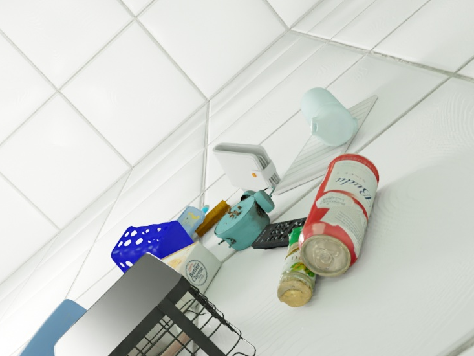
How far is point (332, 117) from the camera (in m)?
0.98
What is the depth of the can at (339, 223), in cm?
68.7
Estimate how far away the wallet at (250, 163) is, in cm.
106.8
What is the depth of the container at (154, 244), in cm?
106.1
